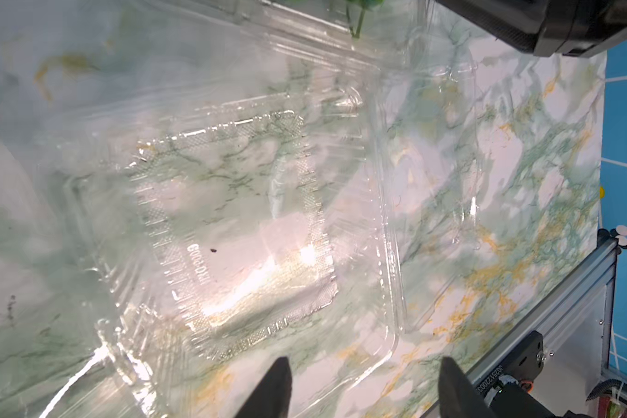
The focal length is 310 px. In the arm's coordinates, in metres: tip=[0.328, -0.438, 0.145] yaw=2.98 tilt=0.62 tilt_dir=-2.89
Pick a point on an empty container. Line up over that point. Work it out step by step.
Empty container: at (235, 225)
Spot straight below the gripper: (248, 246)
Gap right in the picture ≈ -0.007 m
Gap up in the picture ≈ 0.014 m
Picture right, in the arm's axes = (cos(yaw), sin(yaw)) = (cos(2.98), sin(2.98)) = (-0.987, 0.161)
Picture up, in the arm's axes = (-sin(yaw), cos(yaw)) = (-0.161, -0.987)
Move = gap right × picture right + gap up × picture up = -0.007 × (-0.987, 0.161) + 0.014 × (-0.161, -0.987) = (0.005, -0.015) m
Target = tip + move = (0.328, -0.438) + (0.005, -0.015) = (0.333, -0.453) m
Distance to move = √(0.005² + (-0.015)²) = 0.016 m
Lined up already (within 0.02 m)? 0.016 < 0.02, so yes
